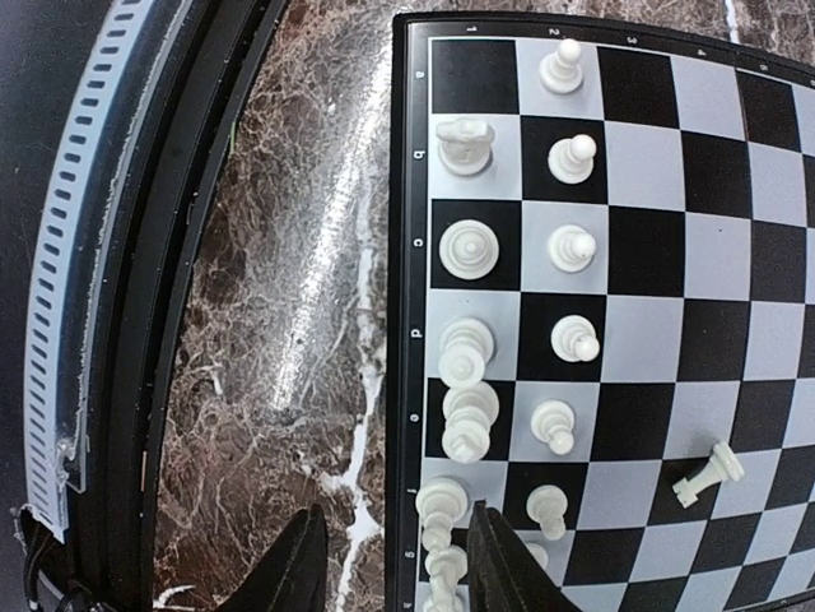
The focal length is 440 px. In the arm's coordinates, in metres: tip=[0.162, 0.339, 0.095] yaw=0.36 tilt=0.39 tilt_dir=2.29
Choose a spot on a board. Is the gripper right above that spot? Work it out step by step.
Board: pixel (694, 292)
Spot straight below the gripper: (423, 433)
Error right in the picture ~ 0.101 m
Error up in the picture ~ 0.054 m
Picture right, in the arm's axes = (cos(yaw), sin(yaw)) = (cos(0.36), sin(0.36)) = (0.936, 0.352)
Picture up, in the arm's axes = (-sin(yaw), cos(yaw)) = (-0.352, 0.936)
Move = error right * picture right + error up * picture up = 0.101 * (0.936, 0.352) + 0.054 * (-0.352, 0.936) = (0.076, 0.086) m
Goal = tip + move = (0.162, 0.339) + (0.076, 0.086) = (0.238, 0.425) m
Distance to move = sqrt(0.076**2 + 0.086**2) = 0.115 m
Lined up (within 0.02 m)? 0.115 >= 0.02, so no
